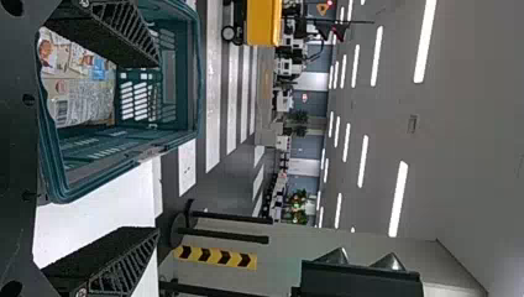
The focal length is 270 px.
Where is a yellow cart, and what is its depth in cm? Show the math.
Location: (262, 21)
Endpoints: (234, 23), (281, 23)
Apparent span = 281 - 234 = 47 px
Actual span ~ 60.4 cm
Depth = focal length * actual span / apparent span = 270 * 60.4 / 47 = 347.0 cm
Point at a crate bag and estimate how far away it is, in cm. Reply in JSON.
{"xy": [85, 103], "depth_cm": 36.0}
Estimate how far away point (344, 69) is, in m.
9.975
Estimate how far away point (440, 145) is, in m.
3.022
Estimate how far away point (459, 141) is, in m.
2.686
